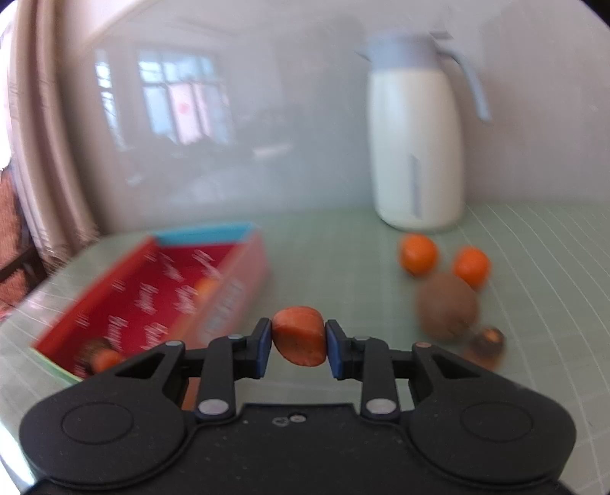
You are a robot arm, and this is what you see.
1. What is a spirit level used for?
A spirit level is used to check whether a surface is perfectly horizontal or vertical.
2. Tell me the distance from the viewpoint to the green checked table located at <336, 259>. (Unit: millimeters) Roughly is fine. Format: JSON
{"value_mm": 333}
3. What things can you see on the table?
A white jug, an open red box, orange fruits and brownish round items.
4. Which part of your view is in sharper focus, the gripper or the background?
The gripper; the background is blurry.
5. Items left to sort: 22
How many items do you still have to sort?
I still have 22 items to sort.
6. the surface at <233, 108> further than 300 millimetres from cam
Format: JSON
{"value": true}
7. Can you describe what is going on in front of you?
My gripper is holding a small reddish-orange object between its two fingers above a table with a pale green checked surface. Behind it are a white jug with a grey lid and handle, two orange fruits and a couple of brownish round items. An open box with a red interior sits on the left, with a few things inside it.
